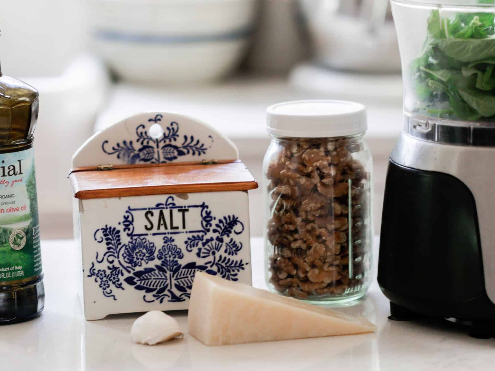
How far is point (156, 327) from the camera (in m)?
1.60
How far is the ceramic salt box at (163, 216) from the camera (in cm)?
165.2
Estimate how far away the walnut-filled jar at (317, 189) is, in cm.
165.7
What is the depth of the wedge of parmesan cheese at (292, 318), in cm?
160.2
